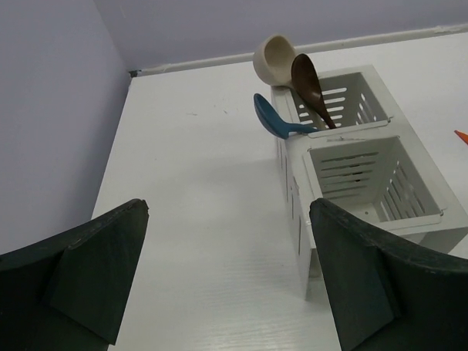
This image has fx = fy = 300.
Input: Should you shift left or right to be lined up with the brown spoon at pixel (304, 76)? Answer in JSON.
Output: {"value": "right"}
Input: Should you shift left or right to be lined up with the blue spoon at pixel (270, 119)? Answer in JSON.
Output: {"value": "right"}
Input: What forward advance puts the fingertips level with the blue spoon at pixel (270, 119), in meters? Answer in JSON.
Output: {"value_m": 0.086}
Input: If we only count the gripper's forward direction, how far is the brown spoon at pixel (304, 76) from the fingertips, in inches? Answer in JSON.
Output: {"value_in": 6.7}
